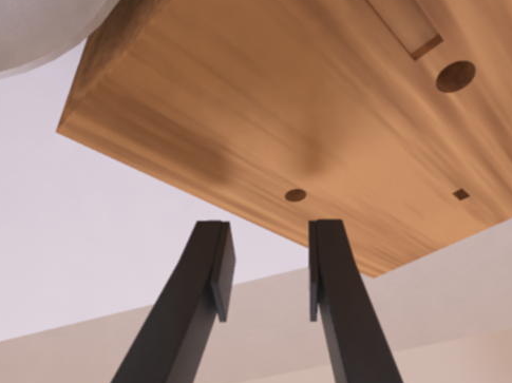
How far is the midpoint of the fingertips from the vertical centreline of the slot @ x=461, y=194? 9 centimetres
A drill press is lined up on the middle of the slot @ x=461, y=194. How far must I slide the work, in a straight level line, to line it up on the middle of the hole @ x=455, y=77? 7 centimetres
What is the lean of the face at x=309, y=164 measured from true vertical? 90°
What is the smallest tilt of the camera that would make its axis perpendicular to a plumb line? 37°
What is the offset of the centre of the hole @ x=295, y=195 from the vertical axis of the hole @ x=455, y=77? 7 centimetres
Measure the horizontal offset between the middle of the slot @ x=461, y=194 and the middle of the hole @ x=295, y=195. 7 centimetres
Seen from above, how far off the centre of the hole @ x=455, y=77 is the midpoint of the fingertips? 7 centimetres
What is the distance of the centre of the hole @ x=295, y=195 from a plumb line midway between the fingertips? 2 centimetres
